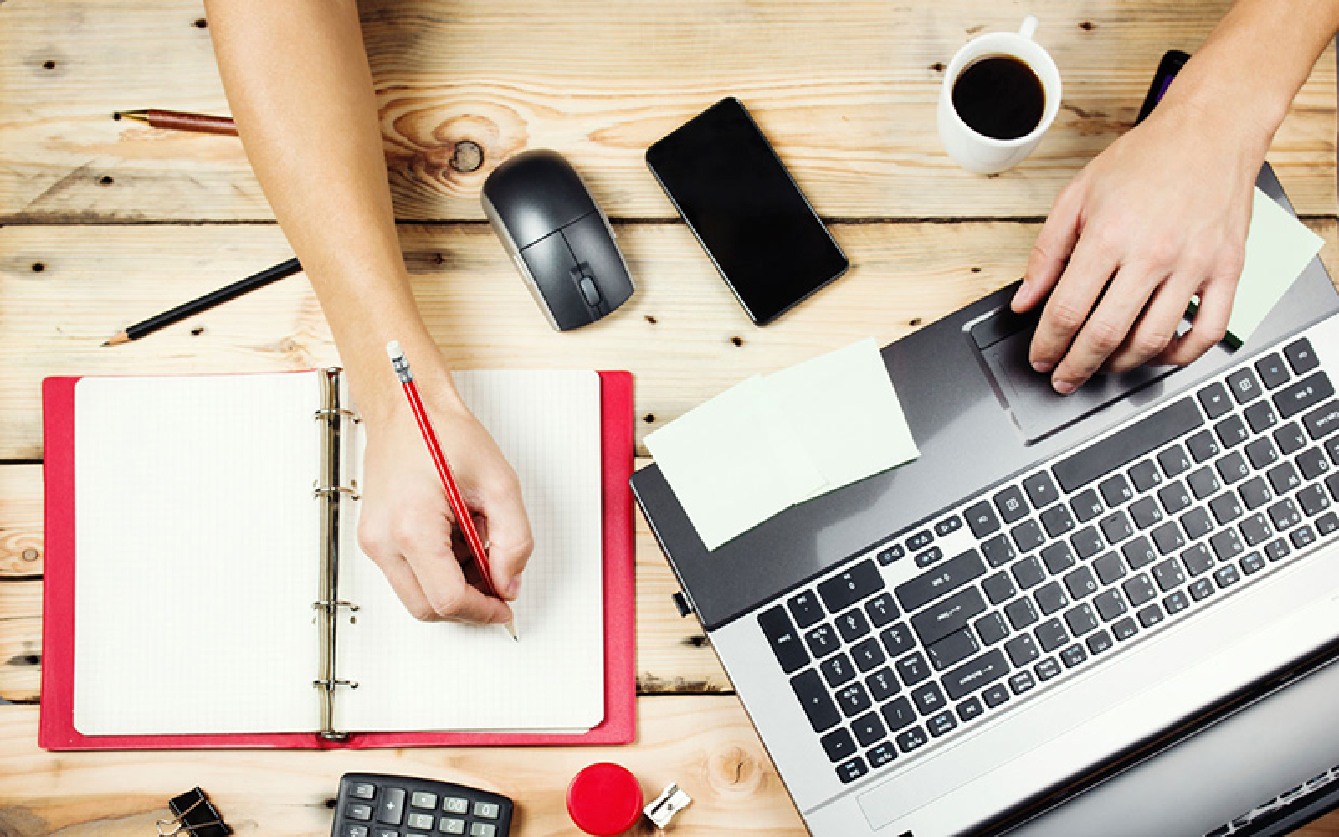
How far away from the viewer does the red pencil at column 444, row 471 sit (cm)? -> 65.6
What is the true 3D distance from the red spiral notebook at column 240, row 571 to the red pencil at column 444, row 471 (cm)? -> 18.2
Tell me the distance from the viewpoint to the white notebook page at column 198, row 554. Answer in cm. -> 75.4
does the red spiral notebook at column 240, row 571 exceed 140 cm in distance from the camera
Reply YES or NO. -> NO
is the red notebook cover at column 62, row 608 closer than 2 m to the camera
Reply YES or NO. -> YES
